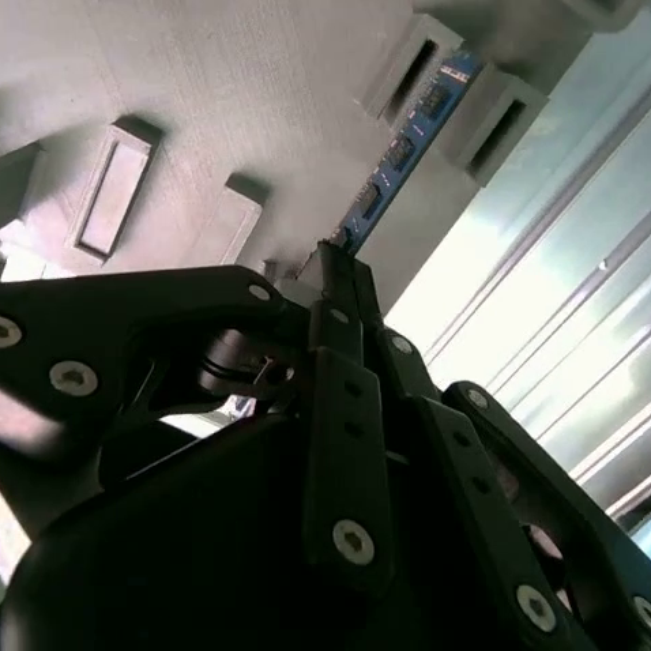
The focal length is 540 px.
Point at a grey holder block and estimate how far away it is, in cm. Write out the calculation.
Position in the image: (130, 146)
Opposite edges: (84, 254), (140, 122)
Size in the image = sqrt((140 - 84)^2 + (254 - 122)^2) = 143 px
Actual size ≈ 5.8 cm
Distance from the camera = focal length * actual size / size in the image = 540 * 5.8 / 143 = 21.9 cm
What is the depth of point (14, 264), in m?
0.250
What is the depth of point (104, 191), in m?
0.211
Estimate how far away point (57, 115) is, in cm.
20.7
